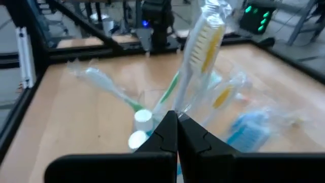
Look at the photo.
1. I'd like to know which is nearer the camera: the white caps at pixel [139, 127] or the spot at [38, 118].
white caps at pixel [139, 127]
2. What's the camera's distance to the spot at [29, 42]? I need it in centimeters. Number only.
41.2
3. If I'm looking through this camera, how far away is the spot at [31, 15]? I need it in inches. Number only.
16.0
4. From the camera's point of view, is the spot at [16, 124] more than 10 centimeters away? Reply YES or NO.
YES
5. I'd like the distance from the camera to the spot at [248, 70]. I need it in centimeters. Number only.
47.9
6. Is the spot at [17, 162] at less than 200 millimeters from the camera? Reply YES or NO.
NO
